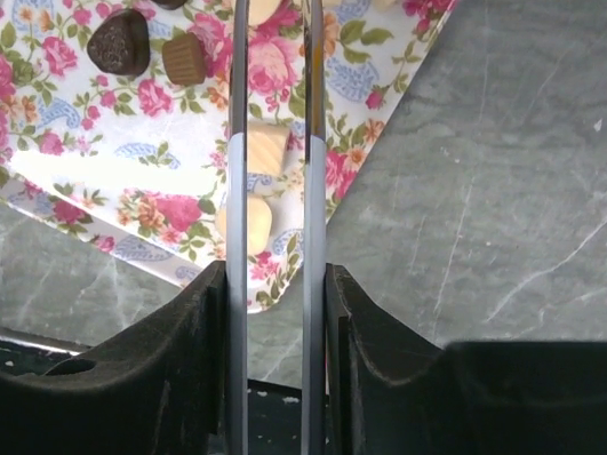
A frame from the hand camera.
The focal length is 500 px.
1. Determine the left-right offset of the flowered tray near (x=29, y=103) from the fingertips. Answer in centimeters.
The left-right offset of the flowered tray near (x=29, y=103) with respect to the end effector is 14.3cm to the left.
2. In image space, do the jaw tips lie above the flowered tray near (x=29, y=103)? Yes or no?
No.
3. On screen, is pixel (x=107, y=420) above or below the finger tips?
Pixel (x=107, y=420) appears below the finger tips in the image.
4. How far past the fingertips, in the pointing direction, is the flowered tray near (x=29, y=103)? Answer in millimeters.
The flowered tray near (x=29, y=103) lies ahead of the gripper tips, along the gripper axis, by 136mm.
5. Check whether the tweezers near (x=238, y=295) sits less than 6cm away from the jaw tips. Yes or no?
Yes
